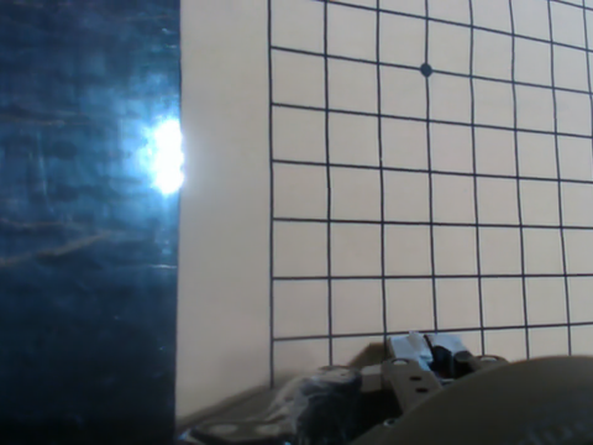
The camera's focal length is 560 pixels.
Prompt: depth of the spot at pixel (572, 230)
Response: 262 mm.

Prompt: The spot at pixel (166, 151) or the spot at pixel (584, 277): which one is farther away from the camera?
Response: The spot at pixel (584, 277).

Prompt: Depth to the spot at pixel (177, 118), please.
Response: 207 mm.

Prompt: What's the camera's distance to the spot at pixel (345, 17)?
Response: 233 mm.

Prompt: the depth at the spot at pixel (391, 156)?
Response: 234 mm.

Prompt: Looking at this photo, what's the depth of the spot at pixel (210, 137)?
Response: 210 mm.

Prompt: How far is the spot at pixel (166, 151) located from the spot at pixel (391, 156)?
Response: 91 mm.

